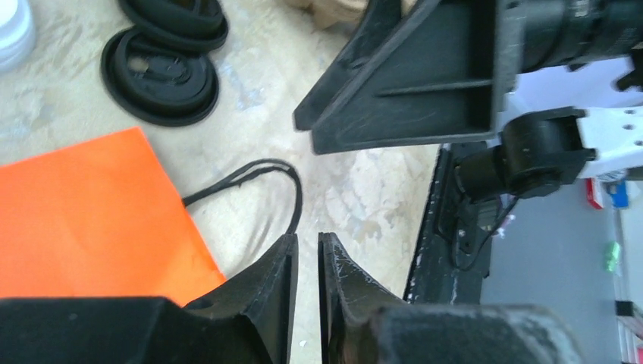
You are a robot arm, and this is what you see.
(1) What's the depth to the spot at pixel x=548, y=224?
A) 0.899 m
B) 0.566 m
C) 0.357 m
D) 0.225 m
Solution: B
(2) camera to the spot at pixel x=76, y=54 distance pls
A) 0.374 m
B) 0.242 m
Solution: B
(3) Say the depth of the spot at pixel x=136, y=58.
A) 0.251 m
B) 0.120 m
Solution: A
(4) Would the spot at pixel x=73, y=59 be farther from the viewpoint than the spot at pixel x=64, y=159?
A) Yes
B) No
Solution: A
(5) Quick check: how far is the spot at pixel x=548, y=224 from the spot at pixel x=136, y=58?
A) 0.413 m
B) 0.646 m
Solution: B
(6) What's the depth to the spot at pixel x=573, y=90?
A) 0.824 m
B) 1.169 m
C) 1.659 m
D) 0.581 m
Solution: D
